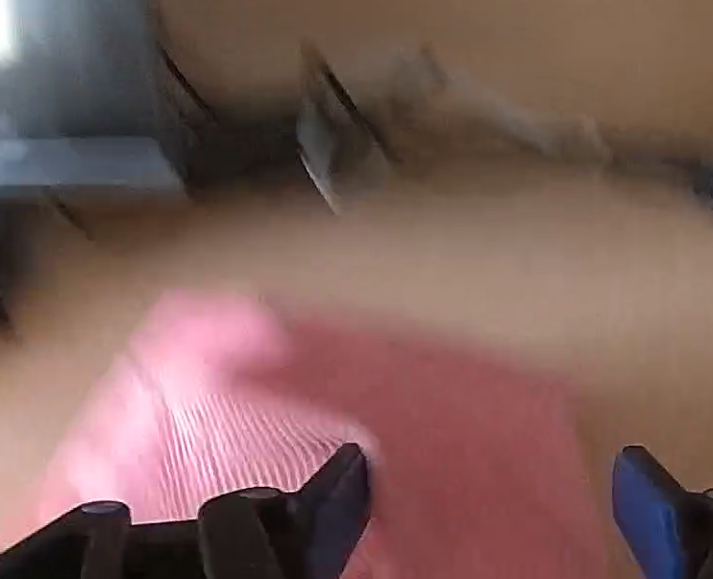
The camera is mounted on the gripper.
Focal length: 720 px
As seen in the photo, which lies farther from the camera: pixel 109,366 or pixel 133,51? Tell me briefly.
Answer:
I think pixel 109,366.
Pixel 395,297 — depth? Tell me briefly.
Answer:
13.9 in, roughly.
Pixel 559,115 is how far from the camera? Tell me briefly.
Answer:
Close to 16.8 in.
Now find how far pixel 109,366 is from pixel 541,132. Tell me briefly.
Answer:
Roughly 11.6 in.
